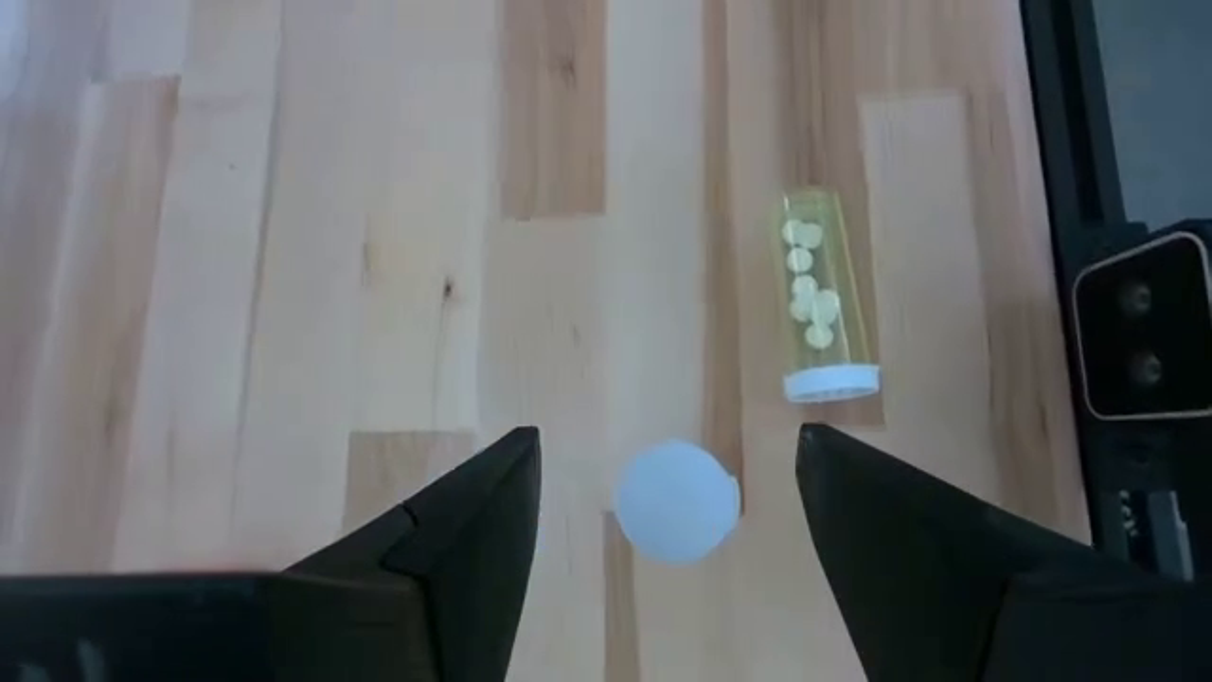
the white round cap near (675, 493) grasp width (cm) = 2.5
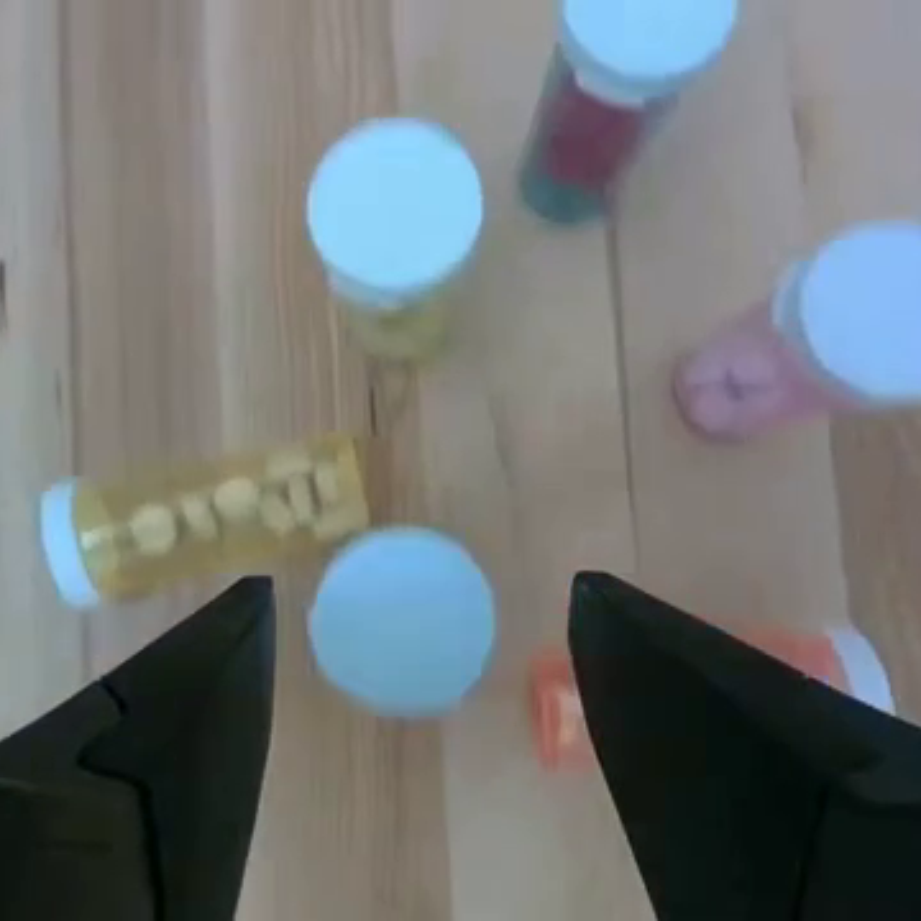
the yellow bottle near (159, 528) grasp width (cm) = 2.4
